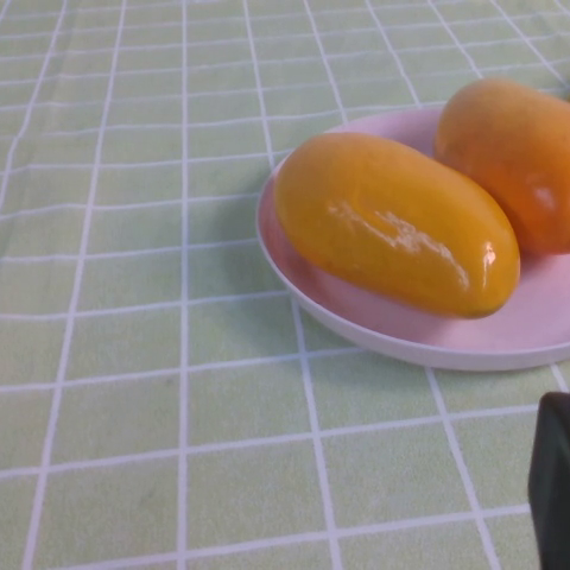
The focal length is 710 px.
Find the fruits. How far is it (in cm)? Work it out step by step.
Location: (394, 221)
Endpoints: (281, 171), (518, 277)
Apparent size = √((518 − 281)² + (277 − 171)²) = 260 px
Physical size ≈ 10.7 cm
Depth = focal length × physical size / apparent size = 710 × 10.7 / 260 = 29.2 cm
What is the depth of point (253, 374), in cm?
27.9
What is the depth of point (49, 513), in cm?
23.8
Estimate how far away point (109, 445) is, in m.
0.257
